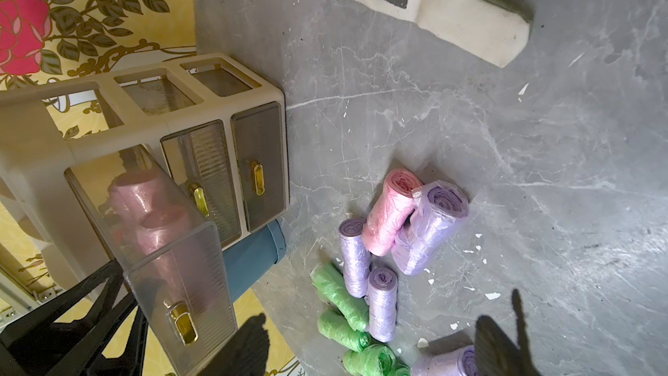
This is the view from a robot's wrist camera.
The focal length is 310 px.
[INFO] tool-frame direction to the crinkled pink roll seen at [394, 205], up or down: down
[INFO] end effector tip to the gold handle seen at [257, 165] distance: 34.5 centimeters
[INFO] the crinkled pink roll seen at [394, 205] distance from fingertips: 20.0 centimeters
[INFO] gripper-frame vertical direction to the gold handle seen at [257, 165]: down
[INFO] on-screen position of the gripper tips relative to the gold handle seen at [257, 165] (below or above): below
